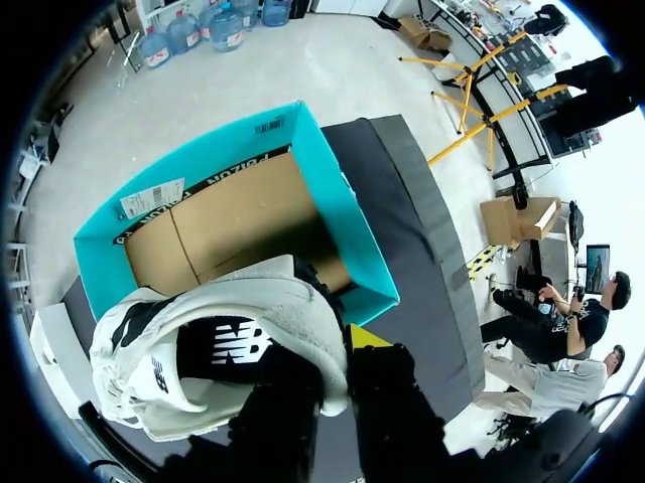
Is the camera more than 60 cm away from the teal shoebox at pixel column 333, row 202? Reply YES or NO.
NO
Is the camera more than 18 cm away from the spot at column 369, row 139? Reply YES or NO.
YES
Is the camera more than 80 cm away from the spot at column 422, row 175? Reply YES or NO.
NO
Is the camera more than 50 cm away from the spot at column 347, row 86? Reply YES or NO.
YES
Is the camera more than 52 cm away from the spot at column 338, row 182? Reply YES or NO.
NO
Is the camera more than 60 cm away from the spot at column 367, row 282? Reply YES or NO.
NO
